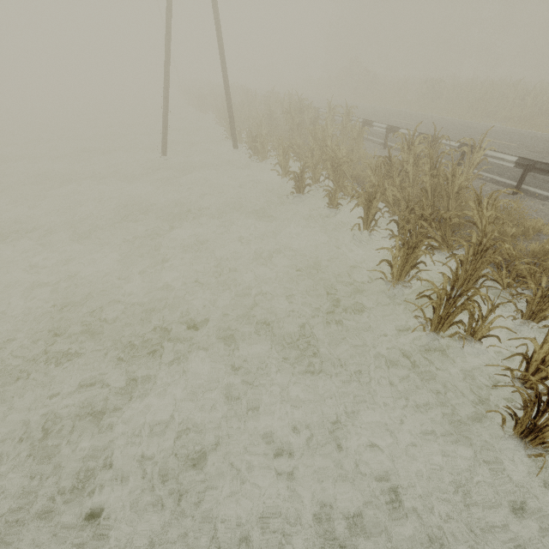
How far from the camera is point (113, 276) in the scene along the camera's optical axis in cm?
712

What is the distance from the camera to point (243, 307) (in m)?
6.00

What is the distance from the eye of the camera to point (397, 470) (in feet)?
11.5

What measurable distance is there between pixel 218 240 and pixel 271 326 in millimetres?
3864

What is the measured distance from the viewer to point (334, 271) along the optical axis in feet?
22.5

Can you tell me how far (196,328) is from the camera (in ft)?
18.3

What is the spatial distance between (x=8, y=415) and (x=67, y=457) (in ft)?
4.75

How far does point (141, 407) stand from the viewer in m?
4.32

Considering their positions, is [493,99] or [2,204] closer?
[2,204]

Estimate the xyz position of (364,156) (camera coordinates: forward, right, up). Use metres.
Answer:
(10.87, 3.58, 4.67)

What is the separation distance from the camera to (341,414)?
4.09 metres

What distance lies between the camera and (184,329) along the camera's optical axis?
5566mm

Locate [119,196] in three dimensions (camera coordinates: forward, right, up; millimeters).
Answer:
(11508, -6491, 3291)

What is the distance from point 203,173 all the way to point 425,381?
12.6 metres

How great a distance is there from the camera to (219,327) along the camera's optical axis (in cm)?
558

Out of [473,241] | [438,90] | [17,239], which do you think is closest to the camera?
[473,241]

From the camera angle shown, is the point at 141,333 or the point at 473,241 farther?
the point at 141,333

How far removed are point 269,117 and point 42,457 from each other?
56.8 ft

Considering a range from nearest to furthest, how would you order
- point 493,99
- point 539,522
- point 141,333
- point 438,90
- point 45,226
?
point 539,522 → point 141,333 → point 45,226 → point 493,99 → point 438,90

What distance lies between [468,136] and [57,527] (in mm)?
17578

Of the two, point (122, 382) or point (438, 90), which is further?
point (438, 90)

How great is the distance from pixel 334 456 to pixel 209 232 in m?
7.01

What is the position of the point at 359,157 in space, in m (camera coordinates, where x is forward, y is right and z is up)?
(11.52, 3.58, 4.92)
